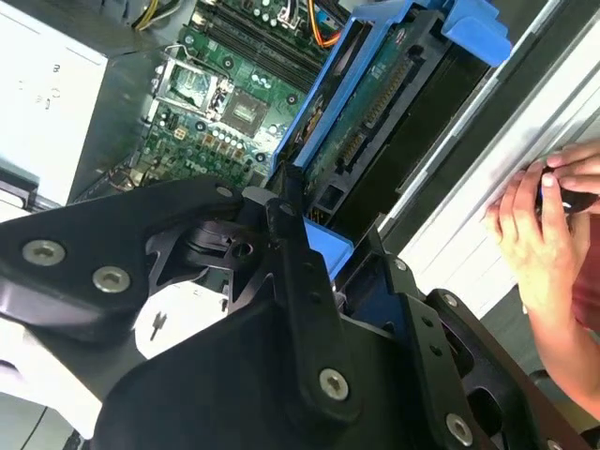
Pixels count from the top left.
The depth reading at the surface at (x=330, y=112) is 15 cm.
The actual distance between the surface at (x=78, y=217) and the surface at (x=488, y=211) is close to 50 cm.
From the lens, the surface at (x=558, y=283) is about 46 cm away.
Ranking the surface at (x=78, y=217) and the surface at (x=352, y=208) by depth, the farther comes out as the surface at (x=352, y=208).
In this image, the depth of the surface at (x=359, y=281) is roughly 13 cm.
